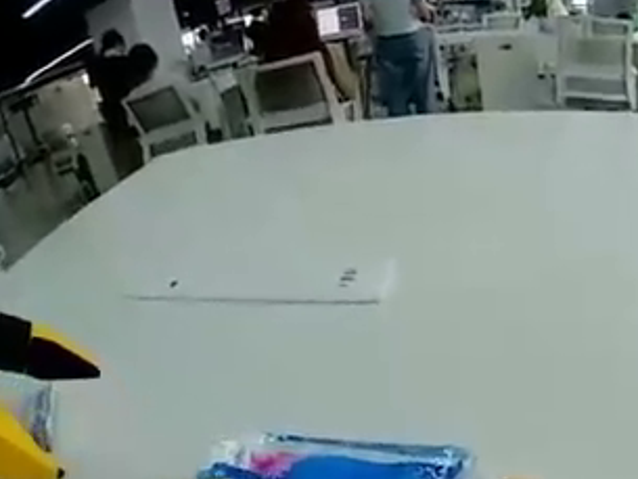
Operator: Nearer to camera: the spot at pixel [463, 51], or the spot at pixel [515, 277]?
Robot: spot at pixel [515, 277]
Operator: i need the depth for the spot at pixel [308, 459]
Answer in cm. Digits only.
Robot: 22.5
Operator: Now determine: the spot at pixel [632, 356] or the spot at pixel [528, 287], which is farther from the camera?
Robot: spot at pixel [528, 287]
Operator: So how far away from us is the spot at pixel [300, 321] in this picture (cm)? Digits only.
Robot: 35.8
Operator: the depth at the spot at pixel [114, 295] (cm)? Digits only.
Robot: 48.1
Operator: How long would a straight line from the spot at pixel [114, 295] to the spot at pixel [515, 277] be (cm)? Digits only.
Robot: 43.1
